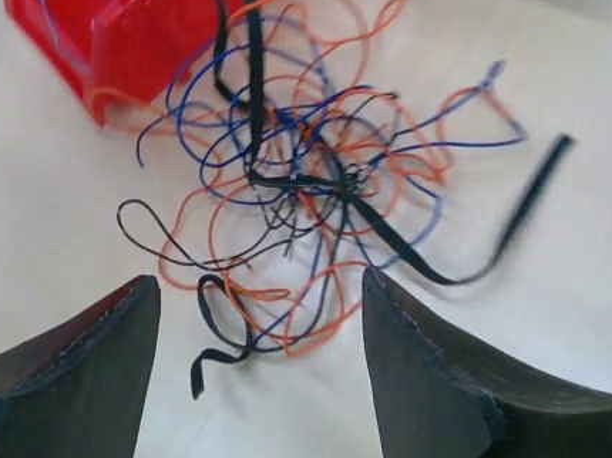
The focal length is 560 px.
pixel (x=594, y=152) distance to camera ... 28.4 cm
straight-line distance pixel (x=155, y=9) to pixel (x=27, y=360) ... 24.0 cm
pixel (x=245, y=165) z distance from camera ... 31.7 cm
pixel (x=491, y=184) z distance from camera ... 29.1 cm
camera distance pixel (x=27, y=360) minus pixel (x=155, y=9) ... -19.6 cm
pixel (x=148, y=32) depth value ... 29.0 cm
